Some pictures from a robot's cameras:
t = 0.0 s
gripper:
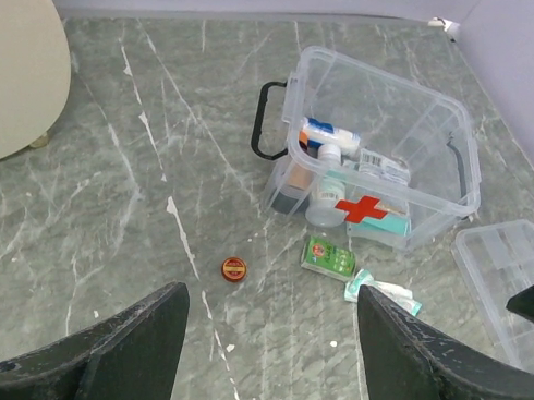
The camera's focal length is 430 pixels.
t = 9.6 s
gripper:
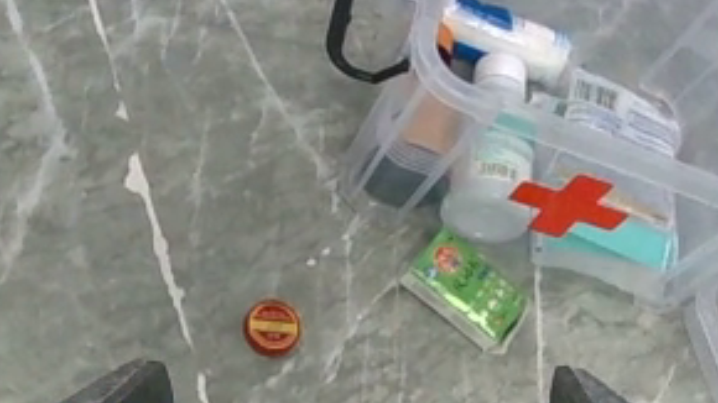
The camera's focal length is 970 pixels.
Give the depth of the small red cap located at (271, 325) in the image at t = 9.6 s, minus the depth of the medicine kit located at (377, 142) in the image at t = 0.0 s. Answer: -0.141m.
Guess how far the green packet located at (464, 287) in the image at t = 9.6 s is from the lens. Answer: 0.476m.
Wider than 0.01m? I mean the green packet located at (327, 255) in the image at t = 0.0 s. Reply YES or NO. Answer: YES.
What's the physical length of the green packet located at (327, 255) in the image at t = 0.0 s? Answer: 0.065m.
